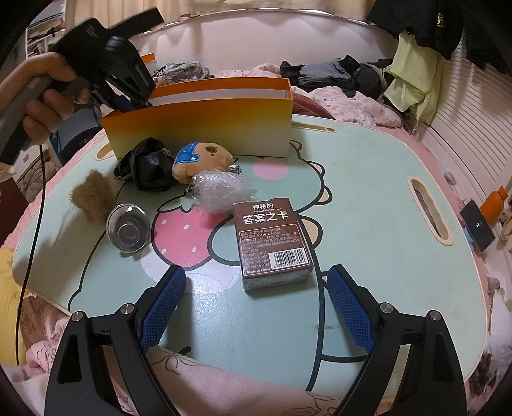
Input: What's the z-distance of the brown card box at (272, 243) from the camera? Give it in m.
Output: approx. 0.111 m
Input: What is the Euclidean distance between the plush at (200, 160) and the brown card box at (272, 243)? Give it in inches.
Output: approx. 3.6 in
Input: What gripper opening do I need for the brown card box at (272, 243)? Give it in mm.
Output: approx. 40 mm
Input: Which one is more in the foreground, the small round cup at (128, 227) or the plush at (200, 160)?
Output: the small round cup
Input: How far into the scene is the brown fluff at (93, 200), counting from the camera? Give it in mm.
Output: approx. 125 mm
